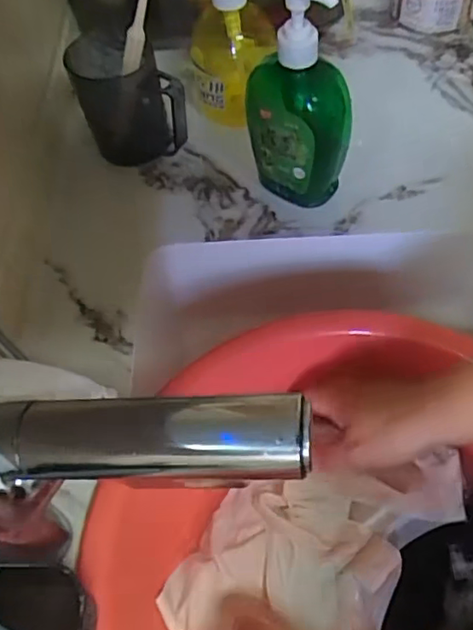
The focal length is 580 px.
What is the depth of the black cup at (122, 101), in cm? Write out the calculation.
Edges: (87, 33), (141, 165)
Actual size ≈ 13.6 cm
Size in pixels = √((141 - 87)² + (165 - 33)²) = 143 px
Depth = focal length · actual size / size in pixels = 580 · 13.6 / 143 = 55.2 cm
